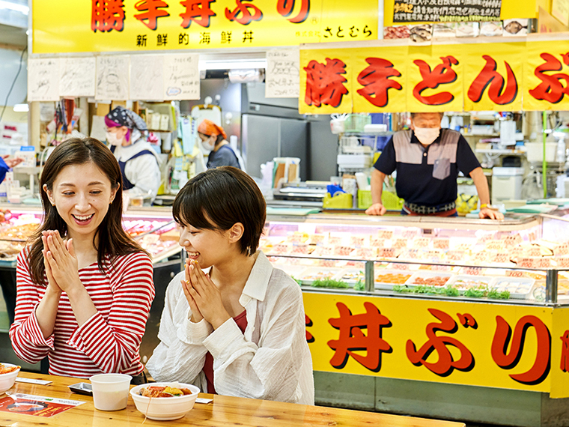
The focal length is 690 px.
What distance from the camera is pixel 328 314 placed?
13.9 ft

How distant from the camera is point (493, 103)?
515cm

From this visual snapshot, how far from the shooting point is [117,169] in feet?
8.28

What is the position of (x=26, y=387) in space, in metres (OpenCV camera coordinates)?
(-0.78, 0.53, 2.09)

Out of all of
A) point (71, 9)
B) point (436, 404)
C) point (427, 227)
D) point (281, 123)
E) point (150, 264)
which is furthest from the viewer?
point (281, 123)

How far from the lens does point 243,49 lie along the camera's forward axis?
19.1 feet

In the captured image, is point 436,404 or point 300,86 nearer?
point 436,404

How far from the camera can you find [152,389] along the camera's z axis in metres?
1.87

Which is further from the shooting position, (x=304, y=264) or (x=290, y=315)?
(x=304, y=264)

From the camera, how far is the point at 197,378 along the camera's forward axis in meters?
2.23

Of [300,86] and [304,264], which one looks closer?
[304,264]

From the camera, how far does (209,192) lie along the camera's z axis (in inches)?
81.8

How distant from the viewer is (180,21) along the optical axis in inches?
238

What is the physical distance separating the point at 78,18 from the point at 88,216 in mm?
4610

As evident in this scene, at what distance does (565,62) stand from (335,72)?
1.72 metres

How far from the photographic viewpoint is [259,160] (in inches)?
418

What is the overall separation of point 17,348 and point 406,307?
235cm

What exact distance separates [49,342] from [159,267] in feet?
7.60

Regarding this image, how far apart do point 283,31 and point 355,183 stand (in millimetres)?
2638

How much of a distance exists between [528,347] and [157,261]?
7.94 feet

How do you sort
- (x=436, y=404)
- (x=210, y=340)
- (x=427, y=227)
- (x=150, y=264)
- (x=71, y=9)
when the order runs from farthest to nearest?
1. (x=71, y=9)
2. (x=427, y=227)
3. (x=436, y=404)
4. (x=150, y=264)
5. (x=210, y=340)

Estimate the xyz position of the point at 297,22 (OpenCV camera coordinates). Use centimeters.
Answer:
(11, -157, 566)

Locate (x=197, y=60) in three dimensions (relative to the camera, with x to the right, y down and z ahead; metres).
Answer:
(-0.76, -1.33, 5.98)
